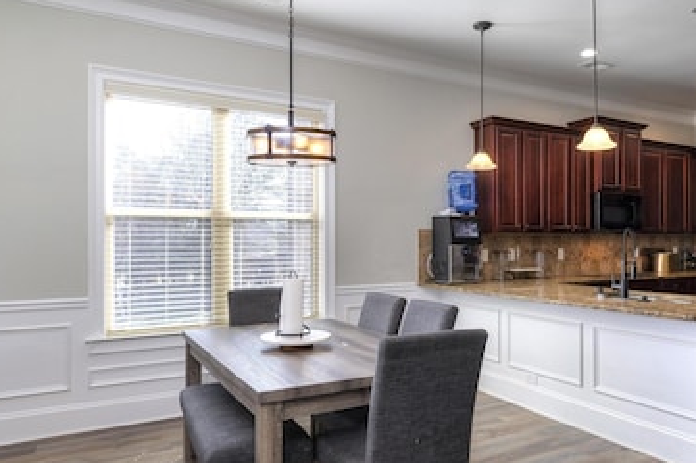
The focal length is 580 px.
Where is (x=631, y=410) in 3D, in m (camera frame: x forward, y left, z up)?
(3.30, -1.74, -1.09)

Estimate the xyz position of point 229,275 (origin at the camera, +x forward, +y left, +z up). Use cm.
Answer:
(454, 85, -34)

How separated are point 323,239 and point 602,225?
114 inches

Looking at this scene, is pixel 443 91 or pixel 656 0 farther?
pixel 443 91

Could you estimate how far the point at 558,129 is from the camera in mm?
5575

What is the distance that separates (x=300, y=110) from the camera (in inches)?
186

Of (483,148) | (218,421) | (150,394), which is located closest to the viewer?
(218,421)

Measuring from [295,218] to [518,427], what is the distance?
232 cm

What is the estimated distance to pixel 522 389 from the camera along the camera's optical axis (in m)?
4.22

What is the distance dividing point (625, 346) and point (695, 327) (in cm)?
50

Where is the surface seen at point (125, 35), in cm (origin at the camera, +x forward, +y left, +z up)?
(426, 144, 130)

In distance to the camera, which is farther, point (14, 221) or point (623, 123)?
point (623, 123)

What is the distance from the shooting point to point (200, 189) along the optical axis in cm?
447

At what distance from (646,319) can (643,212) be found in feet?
10.8

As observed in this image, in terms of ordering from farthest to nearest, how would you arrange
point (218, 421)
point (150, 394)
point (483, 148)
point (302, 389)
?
point (483, 148) → point (150, 394) → point (218, 421) → point (302, 389)

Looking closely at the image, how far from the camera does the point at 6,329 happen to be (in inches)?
154

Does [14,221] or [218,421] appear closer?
[218,421]

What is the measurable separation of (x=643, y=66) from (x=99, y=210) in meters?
4.77

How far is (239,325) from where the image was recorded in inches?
144

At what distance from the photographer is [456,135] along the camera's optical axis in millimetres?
5367

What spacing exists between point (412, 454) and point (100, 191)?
3.00 metres

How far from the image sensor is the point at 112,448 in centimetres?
370

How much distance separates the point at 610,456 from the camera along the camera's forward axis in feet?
10.3
